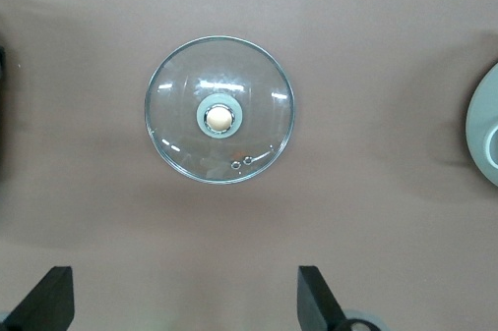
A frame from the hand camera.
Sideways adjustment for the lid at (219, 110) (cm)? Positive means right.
2.3
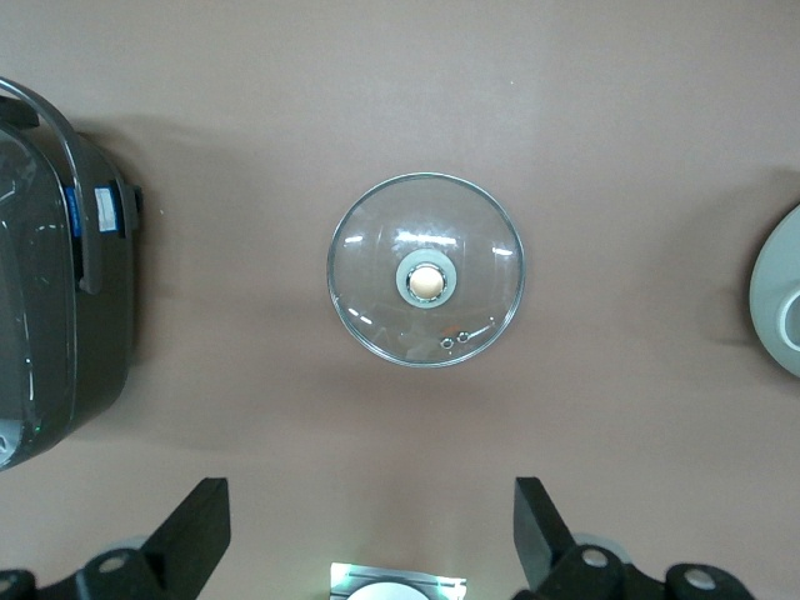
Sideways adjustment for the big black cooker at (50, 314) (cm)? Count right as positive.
-31.5
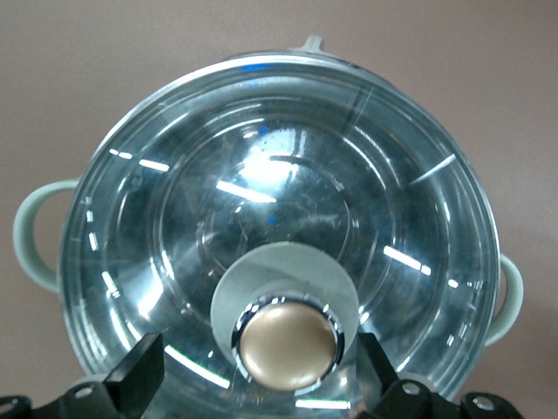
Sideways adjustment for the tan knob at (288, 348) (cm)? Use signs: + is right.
1.3
